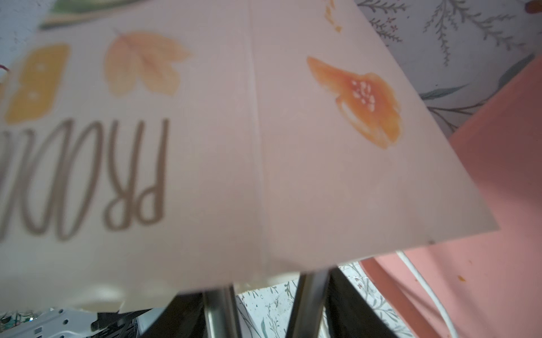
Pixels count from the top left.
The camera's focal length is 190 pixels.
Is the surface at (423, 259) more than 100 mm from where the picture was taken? yes
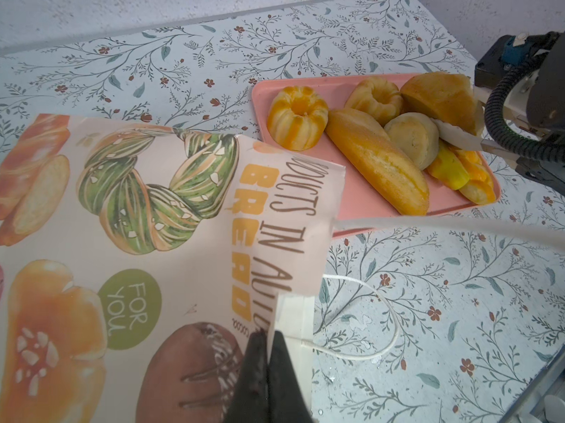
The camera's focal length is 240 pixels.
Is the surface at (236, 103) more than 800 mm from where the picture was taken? no
